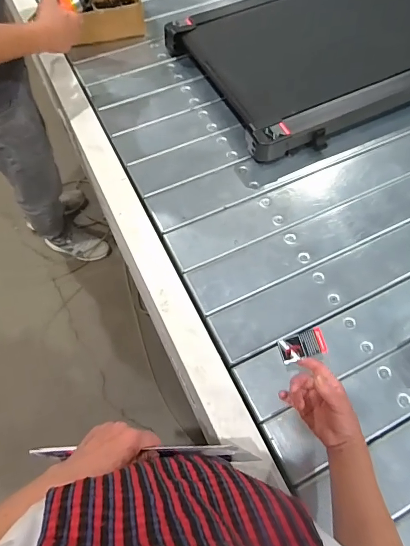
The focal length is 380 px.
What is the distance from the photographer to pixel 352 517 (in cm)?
46.4

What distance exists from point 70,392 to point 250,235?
949 millimetres

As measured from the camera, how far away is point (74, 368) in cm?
139.5

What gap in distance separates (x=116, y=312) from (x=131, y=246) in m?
0.764

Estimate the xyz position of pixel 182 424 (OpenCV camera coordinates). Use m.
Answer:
(-0.079, 0.525, 1.321)

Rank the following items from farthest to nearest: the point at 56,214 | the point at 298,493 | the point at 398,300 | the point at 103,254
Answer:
the point at 103,254 → the point at 56,214 → the point at 398,300 → the point at 298,493

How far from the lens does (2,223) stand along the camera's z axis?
5.677 ft

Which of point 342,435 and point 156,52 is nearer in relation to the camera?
point 342,435

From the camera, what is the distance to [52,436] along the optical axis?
4.115 feet

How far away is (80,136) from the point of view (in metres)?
0.914

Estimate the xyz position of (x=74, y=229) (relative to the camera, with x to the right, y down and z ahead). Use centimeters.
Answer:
(-53.7, -17.9, 157.7)

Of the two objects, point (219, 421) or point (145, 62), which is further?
point (145, 62)

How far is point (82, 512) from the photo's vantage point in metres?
0.254

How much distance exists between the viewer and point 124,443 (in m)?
0.443

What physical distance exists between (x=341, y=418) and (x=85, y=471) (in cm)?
32.2

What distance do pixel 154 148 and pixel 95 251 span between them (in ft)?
2.555

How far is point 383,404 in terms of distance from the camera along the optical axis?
62.8 cm

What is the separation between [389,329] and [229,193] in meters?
0.422

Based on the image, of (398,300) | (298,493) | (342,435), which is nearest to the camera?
(342,435)

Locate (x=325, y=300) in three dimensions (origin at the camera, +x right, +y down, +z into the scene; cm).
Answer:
(22.1, 5.1, 70.1)

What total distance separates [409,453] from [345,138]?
27.58 inches

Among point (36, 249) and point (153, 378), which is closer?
point (153, 378)

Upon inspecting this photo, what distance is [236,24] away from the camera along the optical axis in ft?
3.587
